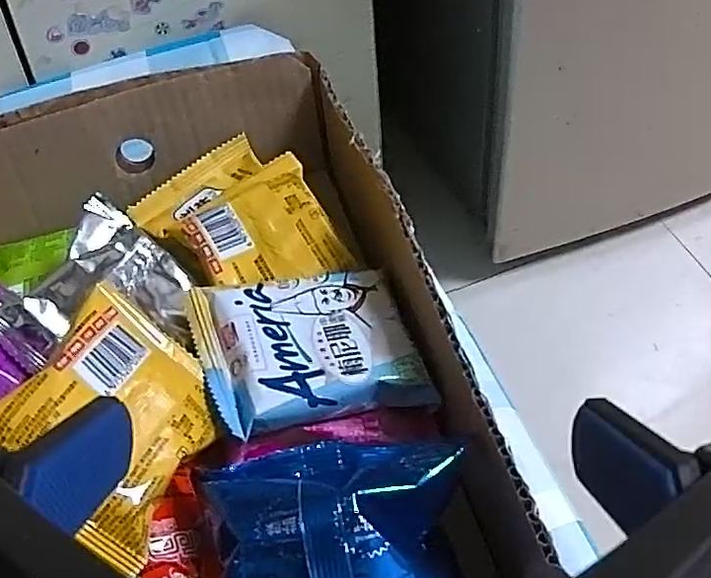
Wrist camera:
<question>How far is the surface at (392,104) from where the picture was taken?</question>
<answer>79.5 centimetres</answer>
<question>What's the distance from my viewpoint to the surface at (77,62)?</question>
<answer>47.7 centimetres</answer>
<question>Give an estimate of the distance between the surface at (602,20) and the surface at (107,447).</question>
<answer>49.2 centimetres</answer>
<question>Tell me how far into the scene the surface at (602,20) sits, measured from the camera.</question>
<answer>49.4 centimetres</answer>
